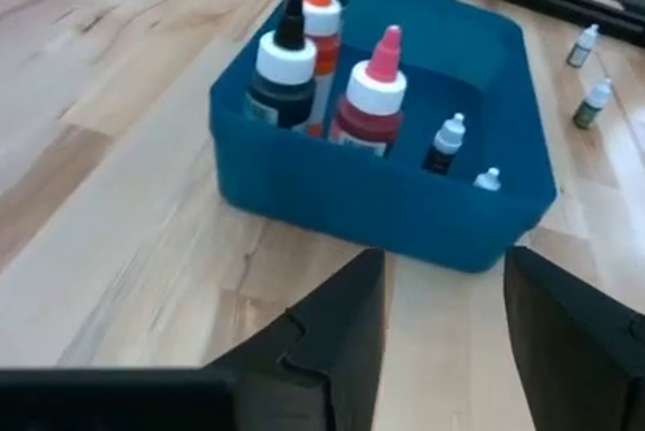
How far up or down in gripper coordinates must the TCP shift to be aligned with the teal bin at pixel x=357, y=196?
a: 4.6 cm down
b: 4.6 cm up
a
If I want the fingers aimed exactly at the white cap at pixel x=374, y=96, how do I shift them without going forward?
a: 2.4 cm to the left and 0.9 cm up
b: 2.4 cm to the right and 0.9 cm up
a
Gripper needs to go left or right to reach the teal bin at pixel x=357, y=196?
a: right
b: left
b
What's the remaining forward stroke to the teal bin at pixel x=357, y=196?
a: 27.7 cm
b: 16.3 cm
b
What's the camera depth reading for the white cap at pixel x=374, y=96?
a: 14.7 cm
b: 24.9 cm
b
